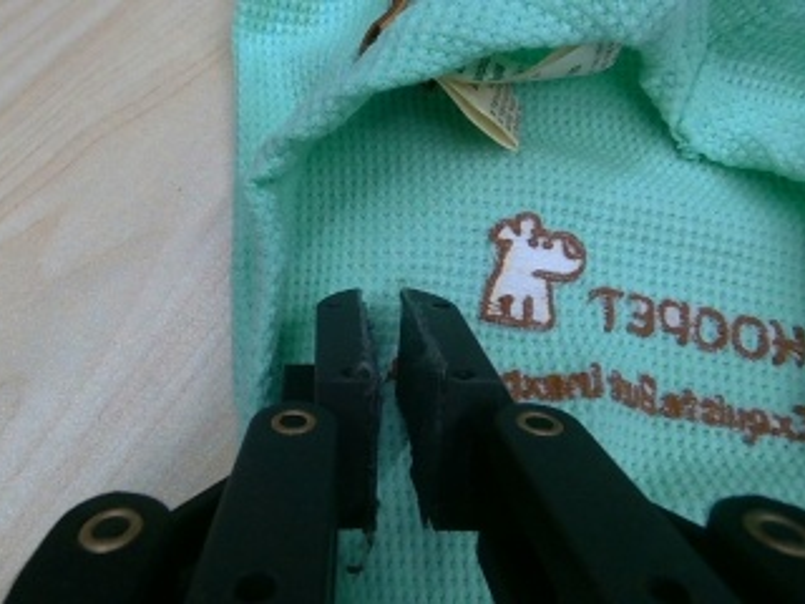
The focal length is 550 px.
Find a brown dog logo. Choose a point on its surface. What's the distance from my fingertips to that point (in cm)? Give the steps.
Where the fingertips would meet: pixel (381, 338), depth ≈ 11.4 cm
Brown dog logo: pixel (532, 270), depth ≈ 10.1 cm
Ahead = object depth − fingertip depth = 10.1 − 11.4 = -1.3 cm
Right of the fingertips ≈ 2.7 cm
Down from the fingertips ≈ -1.3 cm
Total distance = √(ahead² + right² + down²) = √((-1.3)² + 2.7² + (-1.3)²) = 3.3 cm
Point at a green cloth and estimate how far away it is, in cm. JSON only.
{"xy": [617, 190], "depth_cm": 10.8}
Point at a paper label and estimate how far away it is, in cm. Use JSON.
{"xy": [486, 96], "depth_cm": 10.4}
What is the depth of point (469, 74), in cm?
10.0
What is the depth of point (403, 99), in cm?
11.5
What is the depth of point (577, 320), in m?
0.099
